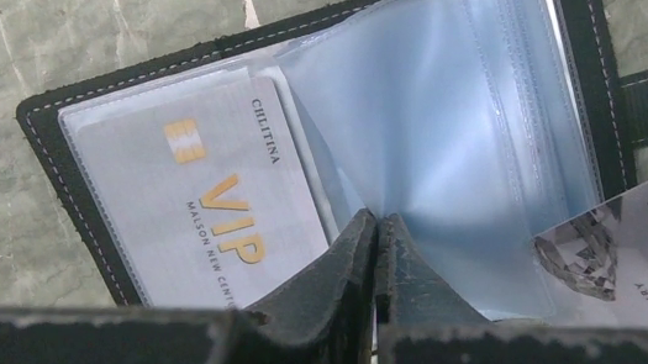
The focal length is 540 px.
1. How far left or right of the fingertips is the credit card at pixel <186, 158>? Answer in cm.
Left by 5.4 cm.
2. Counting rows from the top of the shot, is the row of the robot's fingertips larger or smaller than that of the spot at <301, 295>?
Smaller.
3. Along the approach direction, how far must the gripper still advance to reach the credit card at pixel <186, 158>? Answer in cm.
1.3 cm.
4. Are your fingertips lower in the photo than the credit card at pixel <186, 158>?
Yes.
